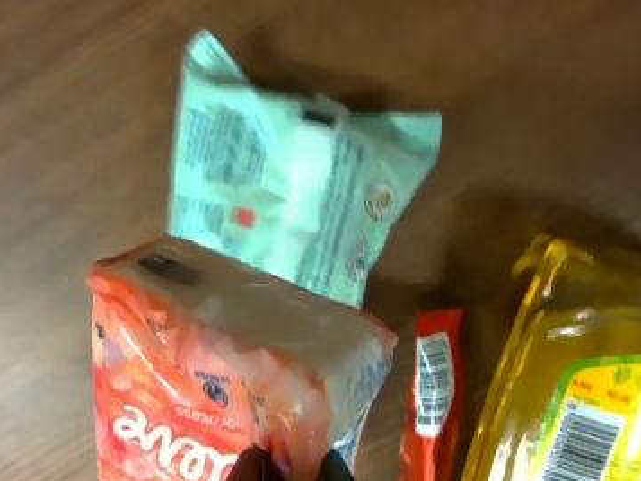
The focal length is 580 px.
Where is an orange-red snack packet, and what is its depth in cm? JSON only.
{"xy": [201, 411], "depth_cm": 8.6}
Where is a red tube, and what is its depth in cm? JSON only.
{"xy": [431, 399], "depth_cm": 19.6}
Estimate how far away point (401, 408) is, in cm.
21.5
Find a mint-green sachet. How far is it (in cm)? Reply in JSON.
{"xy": [298, 169], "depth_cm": 17.1}
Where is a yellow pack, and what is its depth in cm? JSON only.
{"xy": [605, 411], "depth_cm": 16.2}
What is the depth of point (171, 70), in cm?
19.8
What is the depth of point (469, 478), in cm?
19.1
